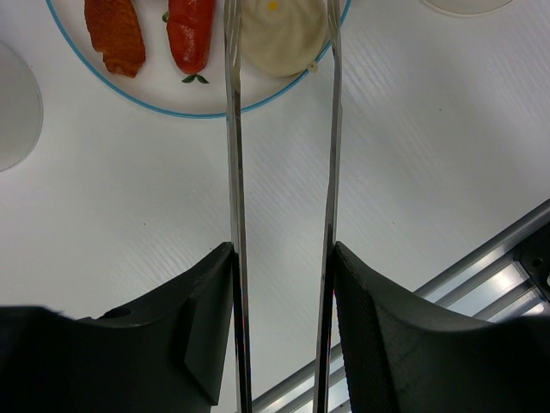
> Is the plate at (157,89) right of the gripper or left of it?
left
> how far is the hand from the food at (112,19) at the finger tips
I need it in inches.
approximately 7.5 inches
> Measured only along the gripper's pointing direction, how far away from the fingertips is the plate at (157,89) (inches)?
approximately 5.2 inches
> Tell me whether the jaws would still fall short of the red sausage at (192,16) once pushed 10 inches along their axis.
nope
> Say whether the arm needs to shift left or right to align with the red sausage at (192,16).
left
